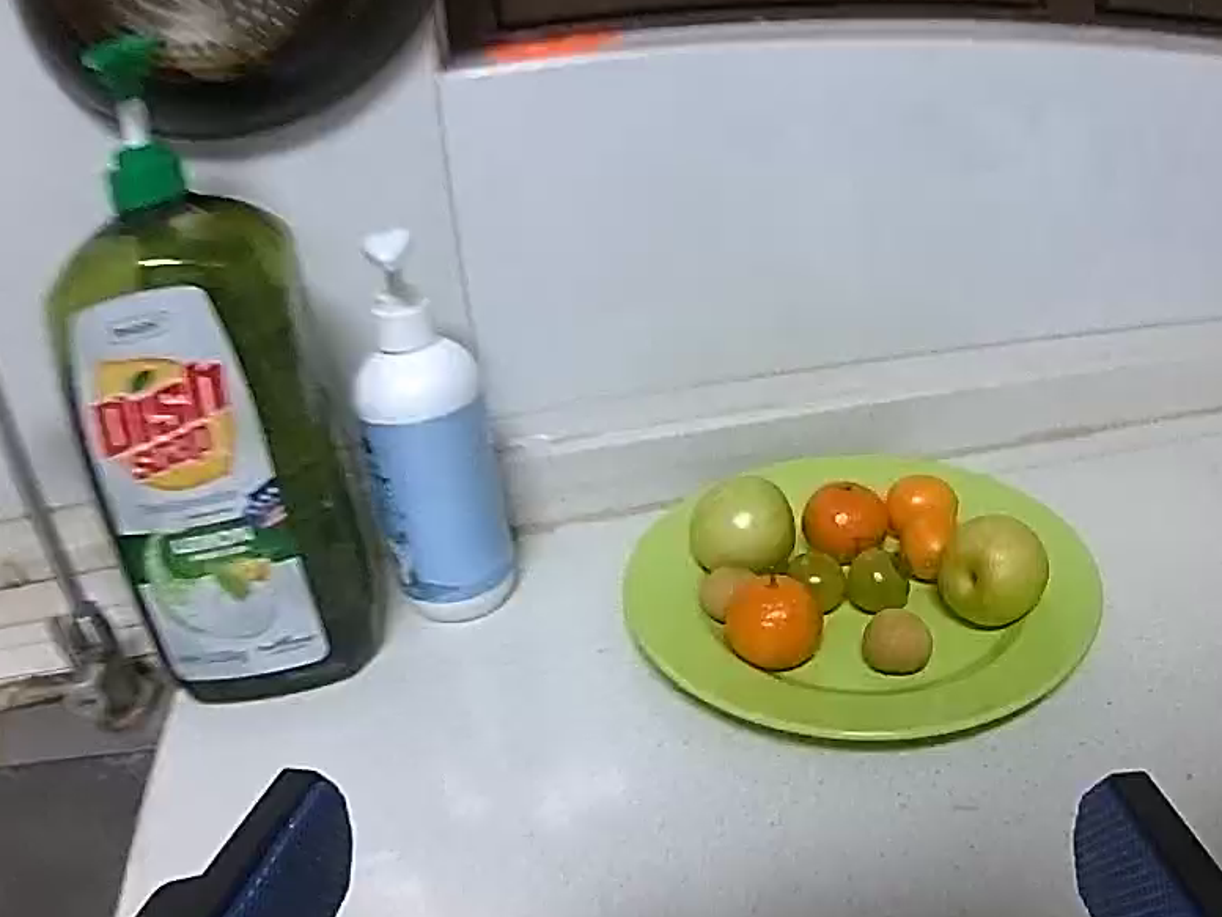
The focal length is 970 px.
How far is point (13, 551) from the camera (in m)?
0.462
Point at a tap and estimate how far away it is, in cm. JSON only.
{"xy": [22, 472], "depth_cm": 36.5}
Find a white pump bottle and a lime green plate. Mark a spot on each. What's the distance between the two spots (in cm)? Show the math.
White pump bottle: pixel (433, 471), depth ≈ 41.6 cm
Lime green plate: pixel (1021, 666), depth ≈ 38.5 cm
Difference in the image plane ≈ 26.5 cm
Depth difference = 41.6 − 38.5 = 3.1 cm
Distance = √(difference in the image plane² + depth difference²) = √(26.5² + 3.1²) = 26.7 cm
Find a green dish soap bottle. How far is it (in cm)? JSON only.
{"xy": [220, 453], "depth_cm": 35.1}
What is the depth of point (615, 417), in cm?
53.0
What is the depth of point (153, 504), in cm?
35.2
